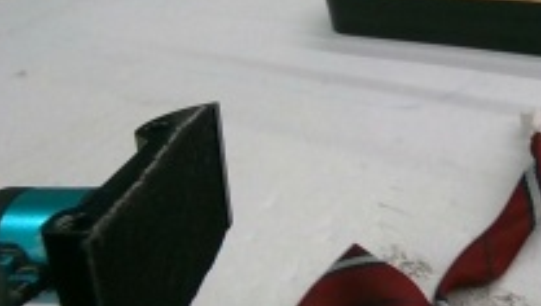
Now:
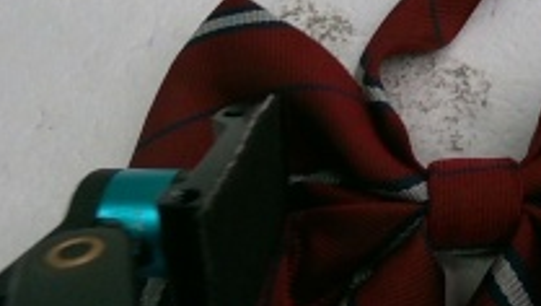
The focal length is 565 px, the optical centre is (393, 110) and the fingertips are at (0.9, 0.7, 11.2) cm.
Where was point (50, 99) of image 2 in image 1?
out of view
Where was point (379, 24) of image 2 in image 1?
[449, 266]
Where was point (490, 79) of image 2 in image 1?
[529, 303]
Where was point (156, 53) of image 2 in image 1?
[297, 284]
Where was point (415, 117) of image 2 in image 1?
out of view
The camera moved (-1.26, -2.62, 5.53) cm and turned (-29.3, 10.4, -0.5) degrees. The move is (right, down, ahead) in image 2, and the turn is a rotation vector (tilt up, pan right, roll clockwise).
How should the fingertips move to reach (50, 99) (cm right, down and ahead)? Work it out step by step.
In image 1: out of view, so can't triangulate
Estimated depth ≈ 11.9 cm
Right of the camera = (x - centre x) · depth / focal length = (50 - 393) · 11.9 / 565 = -7.2 cm
Down from the camera = (y - centre y) · depth / focal length = (99 - 110) · 11.9 / 565 = -0.2 cm
From the fingertips = (right, down, depth) - fingertips = (-7.2, -0.2, 11.9) - (0.9, 0.7, 11.2) = (-8.1, -0.9, 0.7) cm
Would the fingertips close on that exact spot? no
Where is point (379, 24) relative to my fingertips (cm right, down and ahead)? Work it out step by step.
In image 1: (449, 266)
Lens distortion: small
With the camera's turn undone = (449, 266) rotated by (29.3, -10.4, 0.5) degrees = (344, -30)
Shift in y = -30 - 24 = -54 px
Pixels from centre = -30 - 110 = -140 px
Depth = (focal length · move down - pixels from centre · move ahead) / shift = (565 · (-2.62) - (-140) · 5.53) / (-54) = (-1480.3 - (-774.2)) / (-54) = -706.1 / (-54) = 13.1 cm
Right of the camera = (x - centre x) · depth / focal length = (379 - 393) · 13.1 / 565 = -0.3 cm
Down from the camera = (y - centre y) · depth / focal length = (24 - 110) · 13.1 / 565 = -2.0 cm
From the fingertips = (right, down, depth) - fingertips = (-0.3, -2.0, 13.1) - (0.9, 0.7, 11.2) = (-1.2, -2.7, 1.9) cm
Would the fingertips close on that exact spot? no
